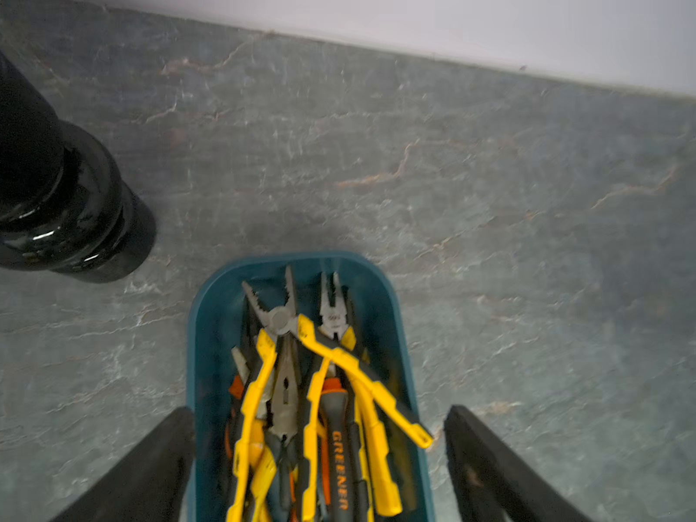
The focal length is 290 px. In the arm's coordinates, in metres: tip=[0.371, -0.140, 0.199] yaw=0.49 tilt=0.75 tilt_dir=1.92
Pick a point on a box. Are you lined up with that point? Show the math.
Box: pixel (202, 344)
Spot straight below the gripper: (289, 377)
Offset right in the image: about -0.067 m
Offset up in the image: about 0.023 m
Image right, in the arm's axes = (cos(yaw), sin(yaw)) = (cos(0.49), sin(0.49)) = (0.882, 0.471)
Image up, in the arm's axes = (-sin(yaw), cos(yaw)) = (-0.471, 0.882)
Move = offset right * image right + offset up * image up = -0.067 * (0.882, 0.471) + 0.023 * (-0.471, 0.882) = (-0.070, -0.011) m
Target = tip + move = (0.371, -0.140) + (-0.070, -0.011) = (0.301, -0.151) m
Distance to move = sqrt((-0.070)^2 + (-0.011)^2) = 0.071 m
Lined up (within 0.02 m)? 0.071 >= 0.02, so no
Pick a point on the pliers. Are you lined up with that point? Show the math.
Pliers: pixel (316, 398)
Spot straight below the gripper: (289, 377)
Offset right in the image: about 0.020 m
Offset up in the image: about -0.013 m
Image right, in the arm's axes = (cos(yaw), sin(yaw)) = (cos(0.49), sin(0.49)) = (0.882, 0.471)
Image up, in the arm's axes = (-sin(yaw), cos(yaw)) = (-0.471, 0.882)
Move = offset right * image right + offset up * image up = 0.020 * (0.882, 0.471) + (-0.013) * (-0.471, 0.882) = (0.024, -0.002) m
Target = tip + move = (0.371, -0.140) + (0.024, -0.002) = (0.395, -0.142) m
Distance to move = sqrt(0.024^2 + (-0.002)^2) = 0.024 m
Lined up (within 0.02 m)? 0.024 >= 0.02, so no
